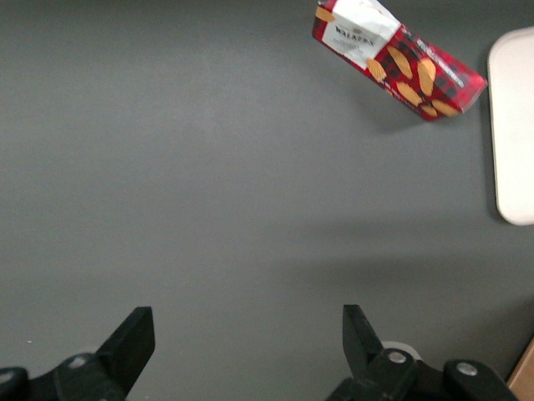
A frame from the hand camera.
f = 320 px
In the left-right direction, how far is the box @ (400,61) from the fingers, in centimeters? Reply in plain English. The left/right gap between the gripper fingers and the box measures 17.2 cm right.
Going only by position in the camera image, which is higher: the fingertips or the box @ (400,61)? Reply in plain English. The box @ (400,61) is higher in the camera image.
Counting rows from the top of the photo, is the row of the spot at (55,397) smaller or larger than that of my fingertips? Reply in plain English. The row number is larger for the spot at (55,397).
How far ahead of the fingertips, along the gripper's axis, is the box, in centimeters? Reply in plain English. In the gripper's forward direction, the gap from the tips to the box measures 26.1 cm.
